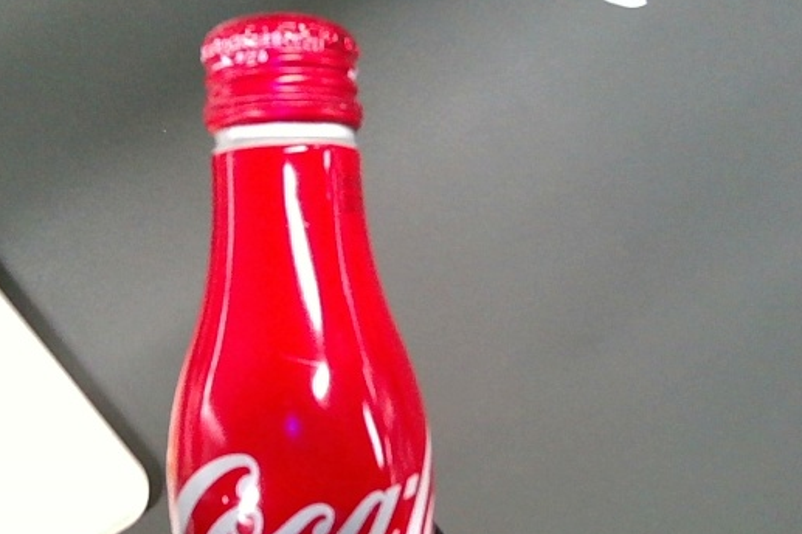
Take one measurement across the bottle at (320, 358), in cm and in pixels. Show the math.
True size ≈ 4.0 cm
Endpoints: (186, 358), (407, 358)
Size in pixels = 407 - 186 = 221 px
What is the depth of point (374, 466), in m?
0.10
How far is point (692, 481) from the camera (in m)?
0.50
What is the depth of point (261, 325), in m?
0.10
